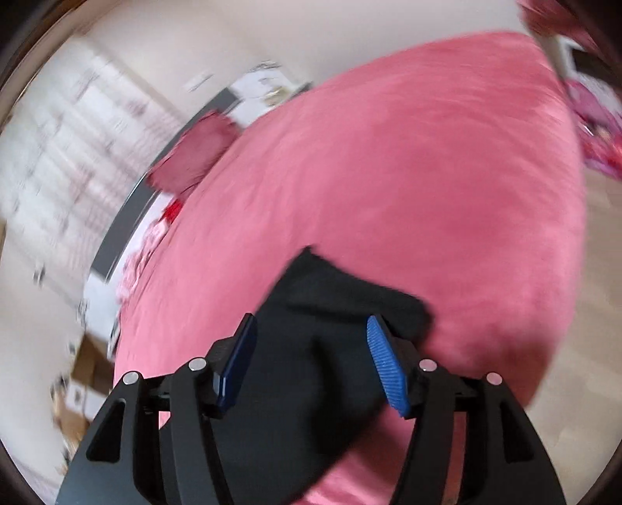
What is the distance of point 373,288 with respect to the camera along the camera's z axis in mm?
184

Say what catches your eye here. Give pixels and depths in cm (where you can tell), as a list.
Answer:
- pink cover (408, 175): 23.4 cm
- pants (342, 303)

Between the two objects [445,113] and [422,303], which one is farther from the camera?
[445,113]

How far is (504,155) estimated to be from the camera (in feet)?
0.53

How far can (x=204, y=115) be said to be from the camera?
146.3cm

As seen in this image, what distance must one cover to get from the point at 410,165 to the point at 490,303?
180mm

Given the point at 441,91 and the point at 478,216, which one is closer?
the point at 478,216

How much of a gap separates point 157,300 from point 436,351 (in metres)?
0.73

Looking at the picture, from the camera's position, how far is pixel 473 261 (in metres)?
0.14

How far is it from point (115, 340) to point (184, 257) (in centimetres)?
153.8

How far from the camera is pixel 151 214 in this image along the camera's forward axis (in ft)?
4.93

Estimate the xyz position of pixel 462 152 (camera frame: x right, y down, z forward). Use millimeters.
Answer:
(160, -114, 198)

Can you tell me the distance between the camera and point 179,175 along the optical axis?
1.44 meters

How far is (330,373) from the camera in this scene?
165 mm

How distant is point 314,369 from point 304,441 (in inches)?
2.35

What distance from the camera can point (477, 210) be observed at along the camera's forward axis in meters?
0.16

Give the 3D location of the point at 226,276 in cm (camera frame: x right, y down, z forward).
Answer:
(-13.6, 2.6, 36.6)

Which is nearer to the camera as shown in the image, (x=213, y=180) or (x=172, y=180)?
(x=213, y=180)
